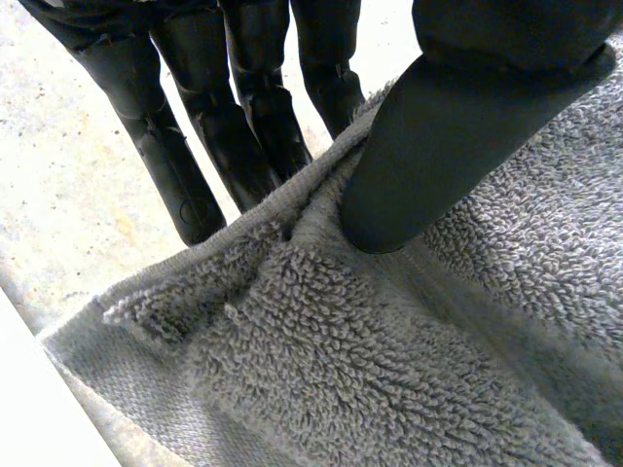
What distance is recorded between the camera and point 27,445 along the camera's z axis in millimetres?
623

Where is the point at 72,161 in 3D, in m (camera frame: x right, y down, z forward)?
(-0.427, -0.133, 0.675)

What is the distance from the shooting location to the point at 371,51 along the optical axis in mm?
774

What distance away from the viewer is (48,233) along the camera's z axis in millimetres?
663

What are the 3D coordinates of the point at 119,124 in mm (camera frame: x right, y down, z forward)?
(-353, -206, 694)

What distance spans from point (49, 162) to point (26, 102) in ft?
0.38

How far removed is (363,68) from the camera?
0.77 m

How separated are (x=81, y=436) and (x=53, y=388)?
3.72 inches

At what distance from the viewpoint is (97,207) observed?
0.68 meters

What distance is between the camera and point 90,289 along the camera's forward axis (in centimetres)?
66.8

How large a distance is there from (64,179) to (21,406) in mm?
387

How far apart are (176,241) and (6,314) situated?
298mm

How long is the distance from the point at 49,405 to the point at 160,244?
0.32 metres

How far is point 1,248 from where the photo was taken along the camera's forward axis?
0.65 metres

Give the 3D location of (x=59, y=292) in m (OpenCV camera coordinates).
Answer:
(-0.440, 0.097, 0.660)

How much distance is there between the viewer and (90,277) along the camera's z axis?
0.67 m

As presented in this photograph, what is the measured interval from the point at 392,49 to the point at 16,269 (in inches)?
32.16

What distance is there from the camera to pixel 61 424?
64.0 cm
